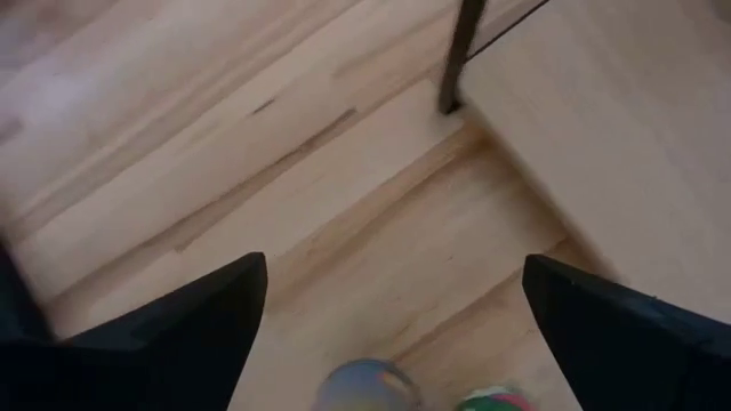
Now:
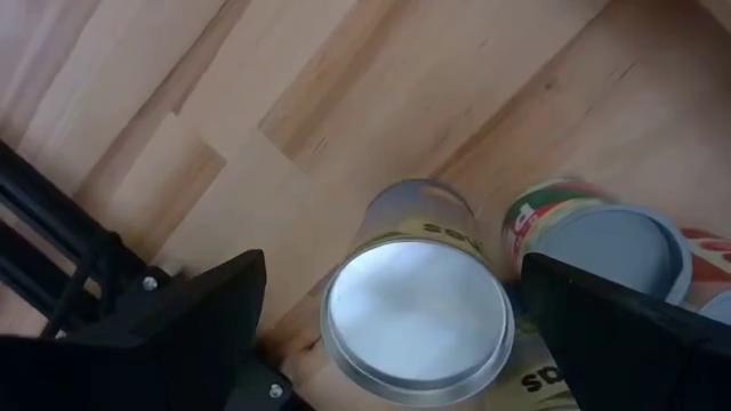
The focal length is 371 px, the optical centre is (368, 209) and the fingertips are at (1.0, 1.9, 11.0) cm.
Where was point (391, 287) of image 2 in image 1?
out of view
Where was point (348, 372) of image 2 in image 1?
out of view
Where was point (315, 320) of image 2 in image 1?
out of view
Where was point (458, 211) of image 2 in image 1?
[409, 405]
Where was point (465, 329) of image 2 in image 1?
out of view
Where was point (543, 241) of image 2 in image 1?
out of view
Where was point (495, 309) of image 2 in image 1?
out of view
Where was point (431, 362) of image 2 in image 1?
out of view
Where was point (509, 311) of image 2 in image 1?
out of view
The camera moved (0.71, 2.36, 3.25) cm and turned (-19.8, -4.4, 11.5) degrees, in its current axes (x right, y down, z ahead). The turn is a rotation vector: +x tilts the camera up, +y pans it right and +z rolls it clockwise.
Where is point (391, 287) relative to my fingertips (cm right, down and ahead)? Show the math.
Same point in image 1: out of view, so can't triangulate
Estimated depth ≈ 12.7 cm
Right of the camera = (x − centre x) × depth ÷ focal length = (391 − 368) × 12.7 ÷ 371 = 0.8 cm
Down from the camera = (y − centre y) × depth ÷ focal length = (287 − 209) × 12.7 ÷ 371 = 2.7 cm
From the fingertips = (right, down, depth) − fingertips = (0.8, 2.7, 12.7) − (1.0, 1.9, 11.0) = (-0.2, 0.8, 1.7) cm
Would the fingertips close on that exact spot? maybe
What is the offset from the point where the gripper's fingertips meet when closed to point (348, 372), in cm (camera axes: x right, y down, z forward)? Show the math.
Same point in image 1: out of view, so can't triangulate
Estimated depth ≈ 14.0 cm
Right of the camera = (x − centre x) × depth ÷ focal length = (348 − 368) × 14.0 ÷ 371 = -0.8 cm
Down from the camera = (y − centre y) × depth ÷ focal length = (372 − 209) × 14.0 ÷ 371 = 6.2 cm
From the fingertips = (right, down, depth) − fingertips = (-0.8, 6.2, 14.0) − (1.0, 1.9, 11.0) = (-1.8, 4.3, 3.0) cm
Would the fingertips close on that exact spot? no
